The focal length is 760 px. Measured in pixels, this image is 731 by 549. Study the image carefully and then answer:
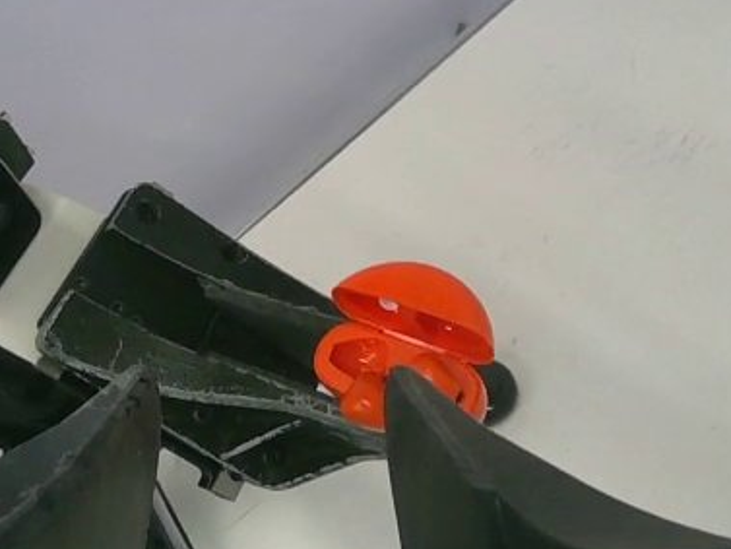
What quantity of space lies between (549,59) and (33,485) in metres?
0.687

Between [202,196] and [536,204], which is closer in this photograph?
[536,204]

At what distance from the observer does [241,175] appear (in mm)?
796

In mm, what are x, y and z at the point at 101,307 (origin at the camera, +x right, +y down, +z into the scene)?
(-85, 11, 235)

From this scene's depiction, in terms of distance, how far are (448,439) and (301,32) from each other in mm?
702

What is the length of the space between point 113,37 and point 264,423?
20.29 inches

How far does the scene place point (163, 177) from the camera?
74.5 centimetres

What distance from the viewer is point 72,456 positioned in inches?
3.58

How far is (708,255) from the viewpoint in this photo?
52.3 cm

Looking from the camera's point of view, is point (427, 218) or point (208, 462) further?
point (427, 218)

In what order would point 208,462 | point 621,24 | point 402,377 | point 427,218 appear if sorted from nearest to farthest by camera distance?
point 402,377, point 208,462, point 427,218, point 621,24

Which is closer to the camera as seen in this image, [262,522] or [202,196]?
[262,522]

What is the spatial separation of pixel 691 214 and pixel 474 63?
28.0 centimetres

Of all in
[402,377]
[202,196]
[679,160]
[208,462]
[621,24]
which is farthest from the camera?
[202,196]

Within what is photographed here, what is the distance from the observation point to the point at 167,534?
55.3 cm

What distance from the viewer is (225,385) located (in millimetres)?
227

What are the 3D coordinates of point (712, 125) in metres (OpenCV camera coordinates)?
(0.254, -0.110, 0.587)

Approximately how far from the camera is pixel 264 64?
74.7 centimetres

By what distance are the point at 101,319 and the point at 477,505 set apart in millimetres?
179

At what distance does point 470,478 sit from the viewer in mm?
91

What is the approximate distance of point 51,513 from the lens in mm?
75

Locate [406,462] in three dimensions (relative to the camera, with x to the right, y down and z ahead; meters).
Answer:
(0.006, 0.031, 0.125)

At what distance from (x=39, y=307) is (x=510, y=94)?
53.6cm
